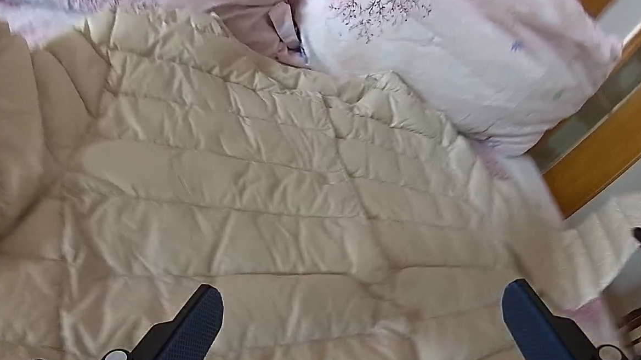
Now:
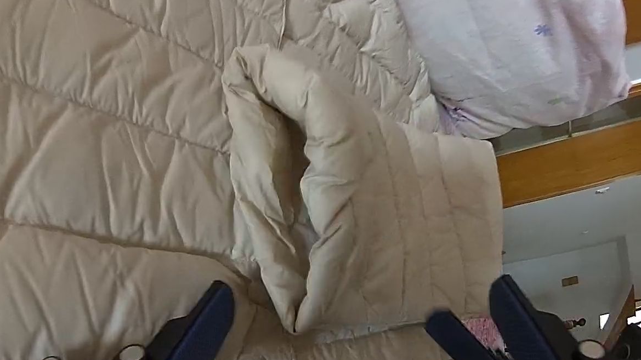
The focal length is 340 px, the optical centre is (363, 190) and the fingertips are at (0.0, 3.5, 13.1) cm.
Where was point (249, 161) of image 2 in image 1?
[345, 216]
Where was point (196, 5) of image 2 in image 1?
[275, 137]
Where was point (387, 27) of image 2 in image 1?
[402, 101]
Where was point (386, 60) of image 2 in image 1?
[412, 125]
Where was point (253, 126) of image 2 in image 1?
[340, 195]
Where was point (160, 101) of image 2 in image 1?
[281, 197]
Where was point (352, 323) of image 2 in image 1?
[444, 301]
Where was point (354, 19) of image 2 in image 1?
[377, 106]
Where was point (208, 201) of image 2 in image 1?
[328, 244]
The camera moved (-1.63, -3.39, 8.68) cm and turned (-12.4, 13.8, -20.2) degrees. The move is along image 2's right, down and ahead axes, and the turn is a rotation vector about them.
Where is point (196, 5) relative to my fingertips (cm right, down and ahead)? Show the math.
In image 1: (275, 137)
Lens distortion: too large to triangulate
Depth ~ 13.2 cm
Right of the camera ~ -8.1 cm
Down from the camera ~ -9.0 cm
From the fingertips = (right, down, depth) - fingertips = (-8.1, -9.0, 13.2) - (0.0, 3.5, 13.1) = (-8.1, -12.5, 0.1) cm
Would the fingertips close on that exact spot? no
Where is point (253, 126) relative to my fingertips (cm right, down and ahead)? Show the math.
In image 1: (340, 195)
Lens distortion: too large to triangulate
Depth ~ 13.6 cm
Right of the camera ~ -4.6 cm
Down from the camera ~ -2.7 cm
From the fingertips = (right, down, depth) - fingertips = (-4.6, -2.7, 13.6) - (0.0, 3.5, 13.1) = (-4.6, -6.2, 0.5) cm
Would the fingertips close on that exact spot? no
